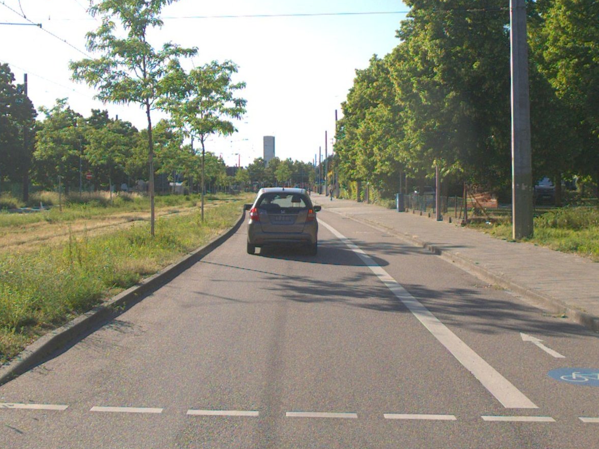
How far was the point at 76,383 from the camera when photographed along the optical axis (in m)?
6.52

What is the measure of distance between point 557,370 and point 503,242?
14703 millimetres

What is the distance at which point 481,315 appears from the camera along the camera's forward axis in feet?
35.5

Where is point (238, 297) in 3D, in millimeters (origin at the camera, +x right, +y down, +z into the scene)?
(-879, 1004, 11881)

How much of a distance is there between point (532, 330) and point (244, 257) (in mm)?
9811

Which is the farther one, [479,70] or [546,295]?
[479,70]

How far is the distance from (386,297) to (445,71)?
1805 centimetres

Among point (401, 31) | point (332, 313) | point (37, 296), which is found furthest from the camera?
point (401, 31)

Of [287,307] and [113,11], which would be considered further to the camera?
[113,11]

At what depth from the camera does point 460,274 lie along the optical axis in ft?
51.9

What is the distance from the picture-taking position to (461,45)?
29.2 meters

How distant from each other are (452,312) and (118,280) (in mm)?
4724

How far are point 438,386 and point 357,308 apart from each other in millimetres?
4339

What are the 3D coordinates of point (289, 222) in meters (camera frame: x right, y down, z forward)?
(-0.23, -0.04, 18.24)

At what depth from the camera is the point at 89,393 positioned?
6311 mm

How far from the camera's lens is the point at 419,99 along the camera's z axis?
30.3 m

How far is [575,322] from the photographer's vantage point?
10368 mm

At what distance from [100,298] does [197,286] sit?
10.4ft

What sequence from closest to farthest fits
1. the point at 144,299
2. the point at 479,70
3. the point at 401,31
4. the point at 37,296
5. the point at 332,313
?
the point at 37,296, the point at 332,313, the point at 144,299, the point at 479,70, the point at 401,31

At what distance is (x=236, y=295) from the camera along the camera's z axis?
1219 cm

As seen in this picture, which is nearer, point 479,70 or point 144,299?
point 144,299

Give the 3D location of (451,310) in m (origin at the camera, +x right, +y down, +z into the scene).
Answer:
(2.05, 1.11, 11.13)

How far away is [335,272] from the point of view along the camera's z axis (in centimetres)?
1566
